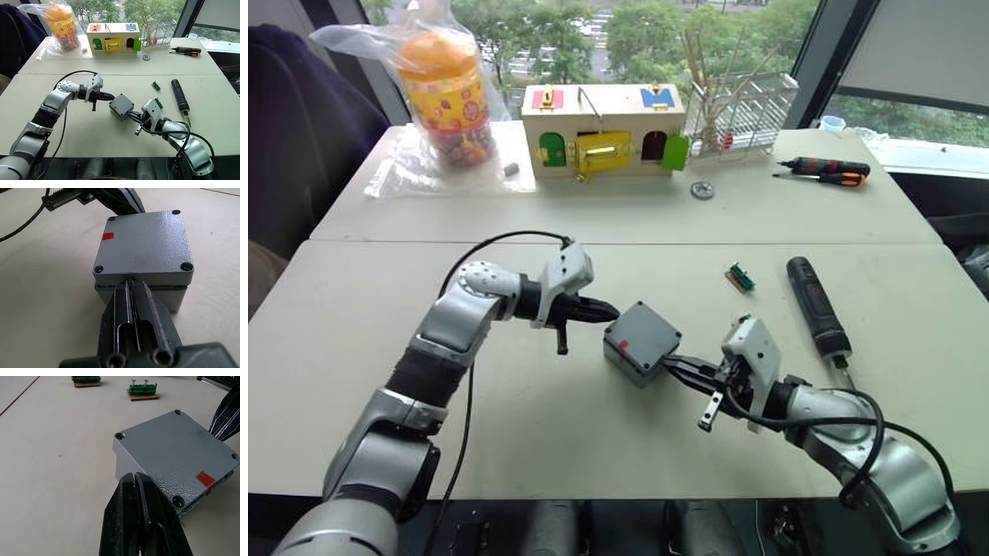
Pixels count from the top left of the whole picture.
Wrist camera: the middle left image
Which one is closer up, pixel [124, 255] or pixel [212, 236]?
pixel [124, 255]
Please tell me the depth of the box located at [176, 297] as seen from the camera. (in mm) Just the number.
114
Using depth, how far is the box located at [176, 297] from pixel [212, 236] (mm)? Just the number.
139
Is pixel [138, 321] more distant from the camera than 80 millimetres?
no
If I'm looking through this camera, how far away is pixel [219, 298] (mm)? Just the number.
147
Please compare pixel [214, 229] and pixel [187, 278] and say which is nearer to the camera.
pixel [187, 278]
